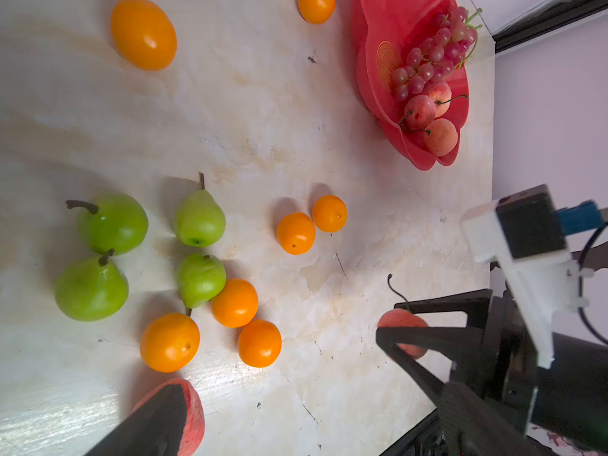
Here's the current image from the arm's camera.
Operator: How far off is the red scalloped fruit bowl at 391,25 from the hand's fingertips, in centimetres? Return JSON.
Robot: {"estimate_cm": 41.6}
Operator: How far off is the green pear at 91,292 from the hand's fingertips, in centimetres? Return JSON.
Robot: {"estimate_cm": 11.7}
